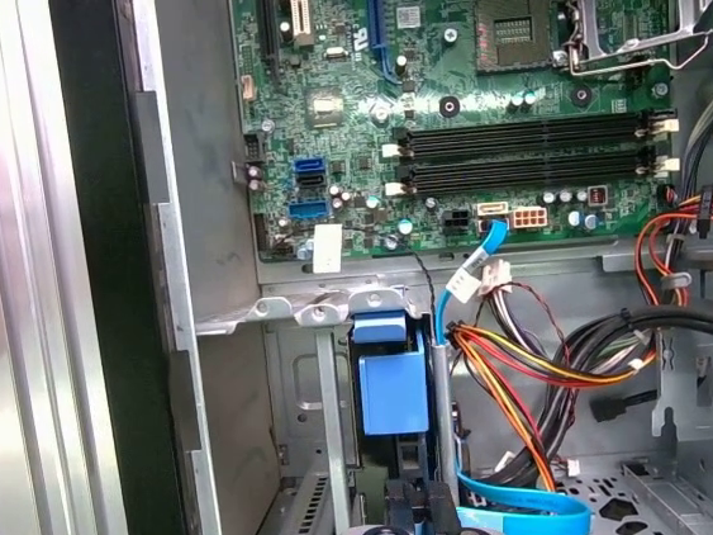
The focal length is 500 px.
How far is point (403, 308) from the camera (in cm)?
16.1
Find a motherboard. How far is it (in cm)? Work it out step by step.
Position in the image: (408, 123)
Edges: (243, 130), (674, 130)
Apparent size = 674 - 243 = 431 px
Physical size: about 24.1 cm
Distance = focal length * physical size / apparent size = 500 * 24.1 / 431 = 28.0 cm
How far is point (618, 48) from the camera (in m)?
0.278
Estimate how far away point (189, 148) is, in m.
0.225
